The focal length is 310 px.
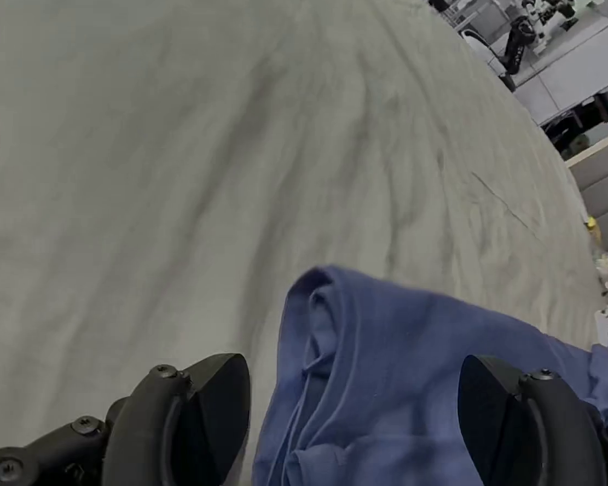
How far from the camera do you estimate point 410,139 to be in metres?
0.28

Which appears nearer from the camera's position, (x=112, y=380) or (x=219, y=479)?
(x=219, y=479)

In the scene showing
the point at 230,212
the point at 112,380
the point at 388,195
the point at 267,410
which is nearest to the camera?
the point at 112,380

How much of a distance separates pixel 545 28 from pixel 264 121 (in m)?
2.90

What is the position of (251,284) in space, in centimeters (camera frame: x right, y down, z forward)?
(-2.5, 2.0, 14.8)

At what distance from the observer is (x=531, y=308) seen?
0.31 m

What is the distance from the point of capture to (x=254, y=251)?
0.508 feet

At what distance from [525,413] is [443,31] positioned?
34.00 inches

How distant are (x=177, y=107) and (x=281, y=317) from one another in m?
0.13

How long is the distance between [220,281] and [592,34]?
13.581ft

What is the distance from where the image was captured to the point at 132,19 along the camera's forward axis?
0.16m

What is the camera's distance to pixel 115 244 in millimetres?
120

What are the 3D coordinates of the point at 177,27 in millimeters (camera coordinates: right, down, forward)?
(-97, -149, 177)

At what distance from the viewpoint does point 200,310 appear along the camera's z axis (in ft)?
0.43

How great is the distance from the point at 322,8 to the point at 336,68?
0.12 metres

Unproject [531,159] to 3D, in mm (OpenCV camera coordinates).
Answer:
(547, -199, 600)

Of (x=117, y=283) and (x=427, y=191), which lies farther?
(x=427, y=191)

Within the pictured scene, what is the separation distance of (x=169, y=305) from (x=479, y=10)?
482.6 centimetres

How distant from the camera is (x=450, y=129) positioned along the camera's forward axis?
34.6 centimetres

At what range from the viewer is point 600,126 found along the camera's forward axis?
2521 mm

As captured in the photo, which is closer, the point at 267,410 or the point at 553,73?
the point at 267,410

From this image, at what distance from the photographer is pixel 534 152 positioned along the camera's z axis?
668mm

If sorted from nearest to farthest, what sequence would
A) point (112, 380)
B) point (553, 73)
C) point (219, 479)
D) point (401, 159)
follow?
point (219, 479) → point (112, 380) → point (401, 159) → point (553, 73)
